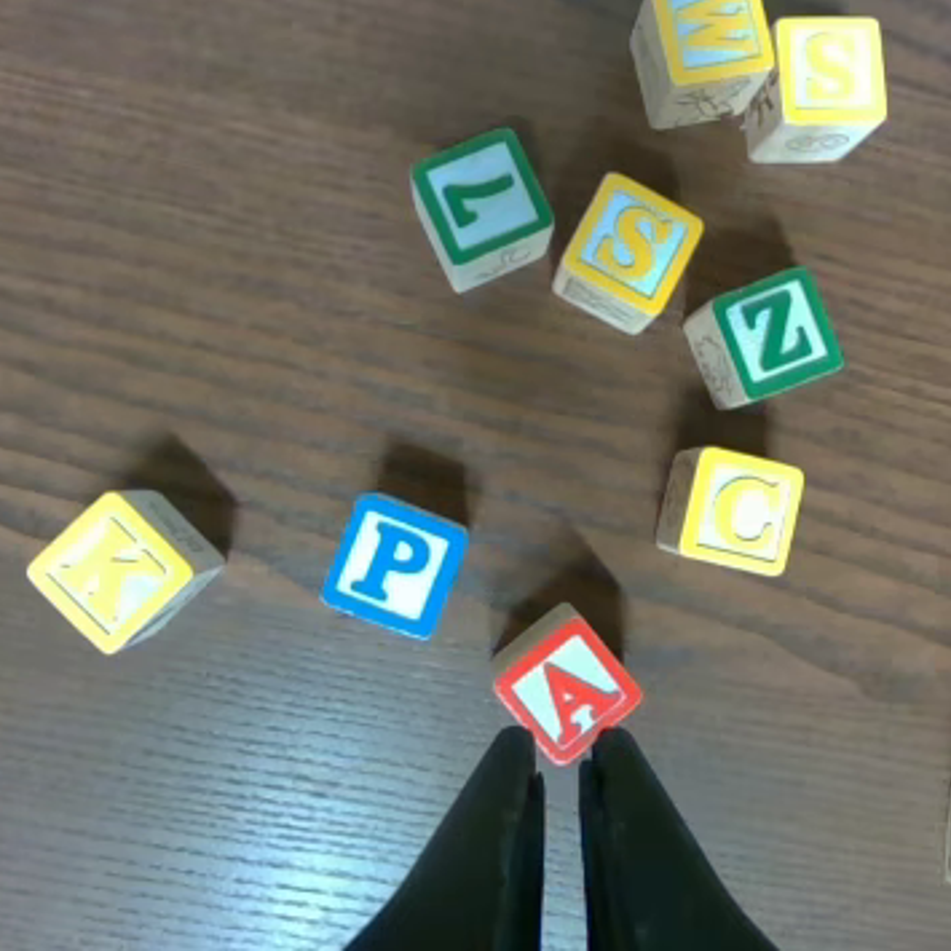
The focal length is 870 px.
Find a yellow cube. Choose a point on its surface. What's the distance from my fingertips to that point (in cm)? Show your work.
Where the fingertips would meet: at (546, 777), depth ≈ 9.5 cm
Yellow cube: at (729, 504), depth ≈ 23.2 cm
Forward = object depth − fingertip depth = 23.2 − 9.5 = 13.7 cm
Right of the fingertips ≈ 4.7 cm
Down from the fingertips ≈ -2.4 cm
Distance = √(forward² + right² + down²) = √(13.7² + 4.7² + (-2.4)²) = 14.7 cm
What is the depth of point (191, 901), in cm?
24.5
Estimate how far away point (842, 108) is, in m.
0.24
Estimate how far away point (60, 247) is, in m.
0.25
